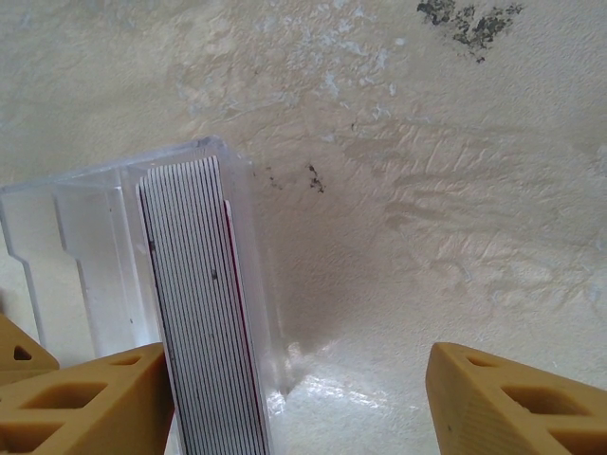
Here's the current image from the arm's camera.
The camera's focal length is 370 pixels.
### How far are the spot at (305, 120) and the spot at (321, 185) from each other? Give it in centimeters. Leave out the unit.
2.5

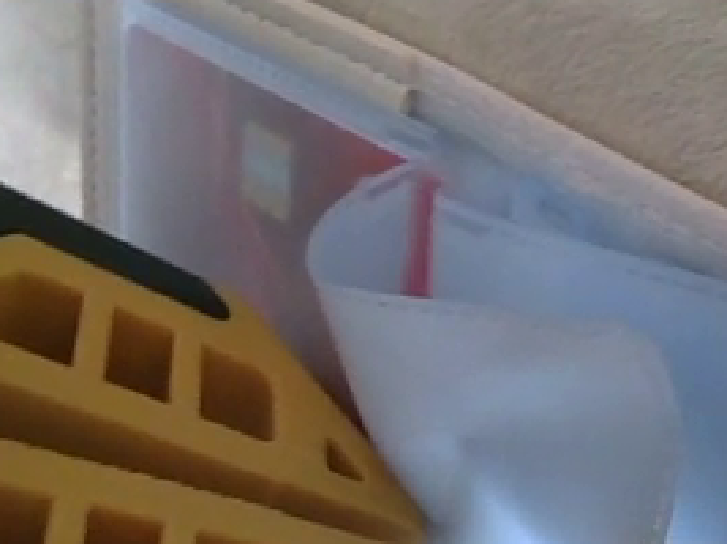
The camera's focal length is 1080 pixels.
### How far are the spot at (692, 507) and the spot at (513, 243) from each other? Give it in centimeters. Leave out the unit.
3.2

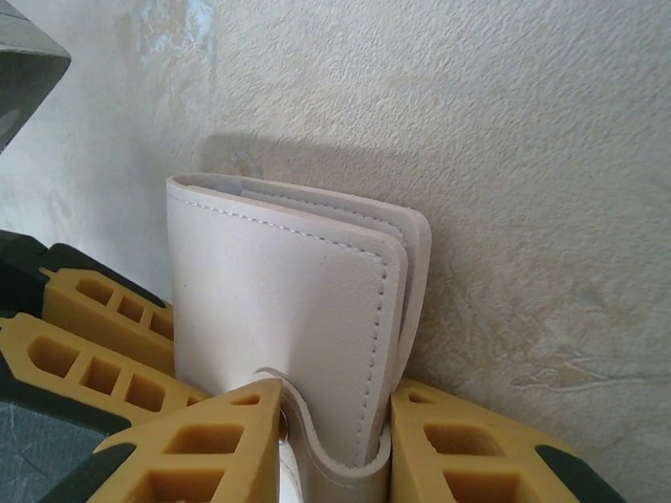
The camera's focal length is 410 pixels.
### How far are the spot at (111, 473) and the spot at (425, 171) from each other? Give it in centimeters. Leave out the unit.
7.1

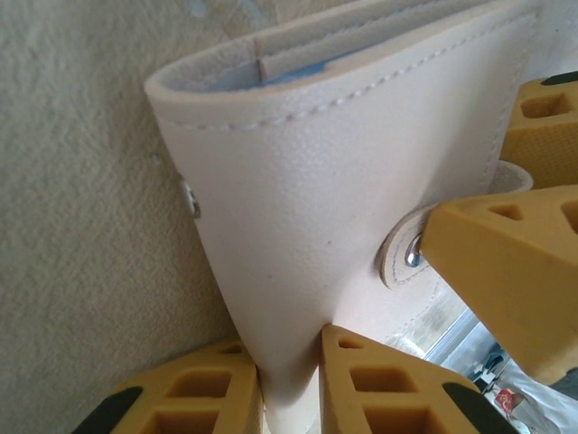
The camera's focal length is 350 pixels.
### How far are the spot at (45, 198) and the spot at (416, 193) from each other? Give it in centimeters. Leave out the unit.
6.2

